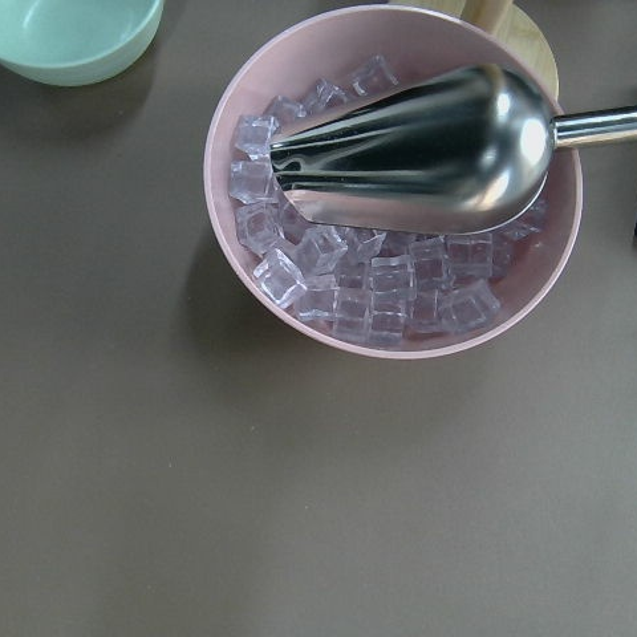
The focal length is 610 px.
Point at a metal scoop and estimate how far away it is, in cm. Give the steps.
Pixel: (443, 155)
Endpoints: (484, 65), (529, 205)
Apparent span = √((529 - 484)² + (205 - 65)²) = 147 px
Physical span ≈ 7.5 cm
Depth = focal length · physical span / apparent span = 610 · 7.5 / 147 = 31.1 cm
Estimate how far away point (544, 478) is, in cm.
38.2
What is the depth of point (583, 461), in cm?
38.6
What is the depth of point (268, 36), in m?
0.439
